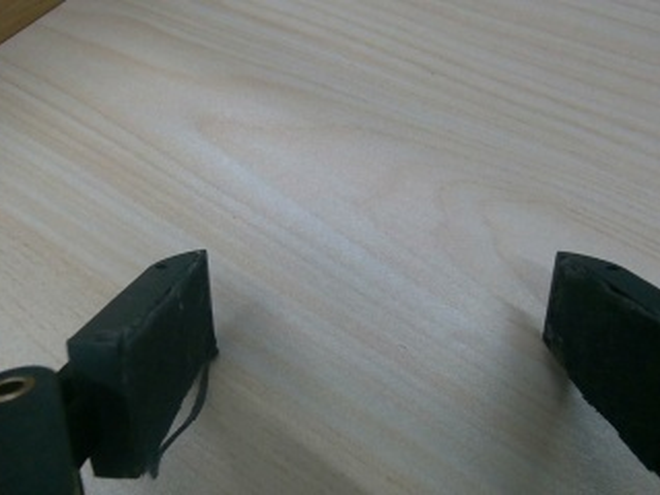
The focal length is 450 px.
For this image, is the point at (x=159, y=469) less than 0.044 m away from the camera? no
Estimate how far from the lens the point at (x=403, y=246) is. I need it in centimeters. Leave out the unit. 11.6
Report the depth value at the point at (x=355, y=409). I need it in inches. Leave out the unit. 3.8
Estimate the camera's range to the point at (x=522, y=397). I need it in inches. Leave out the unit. 3.8
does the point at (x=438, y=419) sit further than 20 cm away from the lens no
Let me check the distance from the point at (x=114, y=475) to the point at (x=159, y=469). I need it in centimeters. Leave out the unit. 3.1
